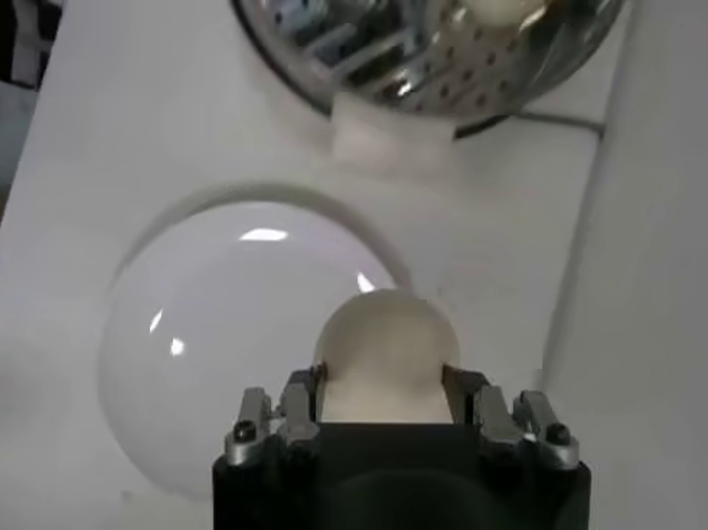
The bare white plate at pixel (206,360) sits 49.1 cm from the camera.
The surface at (652,344) appears at a camera distance of 42.7 cm.
The distance from the camera to the surface at (209,160) is 49.5 cm.
Measured in 3D, the distance from the bare white plate at pixel (206,360) to the surface at (159,248) is 12.3 cm.
The surface at (578,154) is more remote from the camera than the surface at (473,62) by 17.2 cm.
The surface at (578,154) and the surface at (652,344) are 23.9 cm apart.
The estimated depth of the surface at (159,248) from the camera is 46.7 cm.
From the viewpoint of this photo, the surface at (84,483) is 47.5 cm away.
